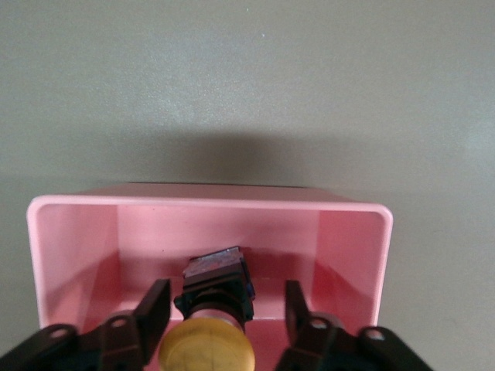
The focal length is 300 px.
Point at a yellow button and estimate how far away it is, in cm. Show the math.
Pixel: (199, 344)
Edge pixels: (161, 344), (250, 344)
Apparent size = 250 − 161 = 89 px
Physical size ≈ 3.5 cm
Distance = focal length × physical size ÷ apparent size = 300 × 3.5 ÷ 89 = 11.8 cm
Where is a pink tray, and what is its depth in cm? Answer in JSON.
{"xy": [104, 243], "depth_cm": 16.6}
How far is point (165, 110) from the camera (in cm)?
17.3
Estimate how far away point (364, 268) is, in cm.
14.3
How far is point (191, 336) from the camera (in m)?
0.113
